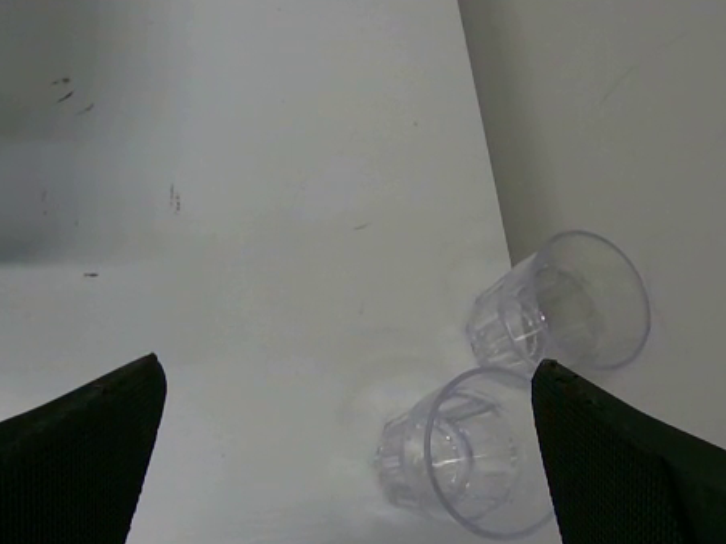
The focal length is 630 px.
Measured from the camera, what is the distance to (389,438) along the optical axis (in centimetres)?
37.1

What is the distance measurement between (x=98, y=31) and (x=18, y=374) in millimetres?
219

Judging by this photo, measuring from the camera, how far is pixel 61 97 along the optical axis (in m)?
0.377

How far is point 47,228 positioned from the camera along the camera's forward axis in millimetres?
350

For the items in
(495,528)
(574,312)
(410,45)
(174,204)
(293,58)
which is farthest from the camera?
(410,45)

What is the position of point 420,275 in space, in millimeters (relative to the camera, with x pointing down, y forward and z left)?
(2, 423, -38)

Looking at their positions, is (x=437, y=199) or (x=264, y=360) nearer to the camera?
(x=264, y=360)

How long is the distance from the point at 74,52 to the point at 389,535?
34.7 cm

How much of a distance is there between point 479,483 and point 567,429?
281 millimetres

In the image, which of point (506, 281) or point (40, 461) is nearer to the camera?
point (40, 461)

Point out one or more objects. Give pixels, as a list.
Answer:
- clear cup (469,454)

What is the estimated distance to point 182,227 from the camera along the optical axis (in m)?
0.377

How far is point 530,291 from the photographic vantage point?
1.212 feet

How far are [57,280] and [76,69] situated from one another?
135 mm

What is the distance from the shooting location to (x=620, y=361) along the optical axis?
359 millimetres

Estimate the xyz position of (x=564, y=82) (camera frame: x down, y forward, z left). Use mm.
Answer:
(-131, 439, -140)

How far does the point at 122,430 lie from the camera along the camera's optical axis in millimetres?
124

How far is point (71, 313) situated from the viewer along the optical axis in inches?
13.36
